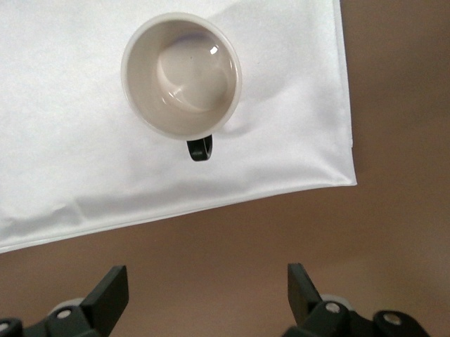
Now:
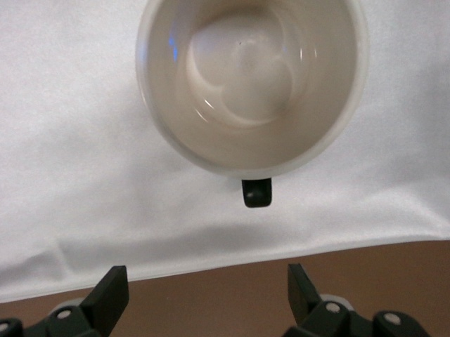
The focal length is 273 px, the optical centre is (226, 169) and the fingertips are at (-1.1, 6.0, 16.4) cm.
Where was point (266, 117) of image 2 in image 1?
[211, 105]
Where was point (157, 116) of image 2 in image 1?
[138, 107]
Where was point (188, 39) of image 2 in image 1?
[157, 56]
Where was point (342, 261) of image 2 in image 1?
[273, 205]
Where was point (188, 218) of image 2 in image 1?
[165, 177]
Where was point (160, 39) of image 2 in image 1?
[135, 61]
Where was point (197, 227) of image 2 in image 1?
[172, 184]
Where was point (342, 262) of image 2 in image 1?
[273, 206]
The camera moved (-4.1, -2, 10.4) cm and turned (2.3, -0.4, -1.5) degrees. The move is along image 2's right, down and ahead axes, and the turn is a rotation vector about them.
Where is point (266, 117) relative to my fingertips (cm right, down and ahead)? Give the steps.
In image 1: (211, 105)
Lens distortion: small
Without the rotation = (211, 105) rotated by (-2.3, 0.4, 1.5) degrees = (215, 116)
Shift in x = 215 - 266 = -51 px
Pixels from centre = 215 - 226 = -11 px
Depth = (focal length × move right - pixels from centre × move ahead) / shift = (273 × (-4.1) - (-11) × 10.4) / (-51) = (-1119.3 - (-114.4)) / (-51) = -1004.9 / (-51) = 19.7 cm
Right of the camera = (x - centre x) × depth / focal length = (266 - 226) × 19.7 / 273 = 2.9 cm
Down from the camera = (y - centre y) × depth / focal length = (117 - 169) × 19.7 / 273 = -3.8 cm
From the fingertips = (right, down, depth) - fingertips = (2.9, -3.8, 19.7) - (-1.1, 6.0, 16.4) = (4.0, -9.8, 3.3) cm
Between the fingers? no
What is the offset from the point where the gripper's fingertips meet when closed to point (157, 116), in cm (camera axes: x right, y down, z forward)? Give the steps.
In image 1: (138, 107)
Lens distortion: small
Without the rotation = (138, 107) rotated by (-2.3, 0.4, 1.5) degrees = (142, 116)
Shift in x = 142 - 157 = -15 px
Pixels from centre = 142 - 226 = -84 px
Depth = (focal length × move right - pixels from centre × move ahead) / shift = (273 × (-4.1) - (-84) × 10.4) / (-15) = (-1119.3 - (-873.6)) / (-15) = -245.7 / (-15) = 16.4 cm
Right of the camera = (x - centre x) × depth / focal length = (157 - 226) × 16.4 / 273 = -4.1 cm
Down from the camera = (y - centre y) × depth / focal length = (116 - 169) × 16.4 / 273 = -3.2 cm
From the fingertips = (right, down, depth) - fingertips = (-4.1, -3.2, 16.4) - (-1.1, 6.0, 16.4) = (-3.0, -9.2, 0.0) cm
Between the fingers? no
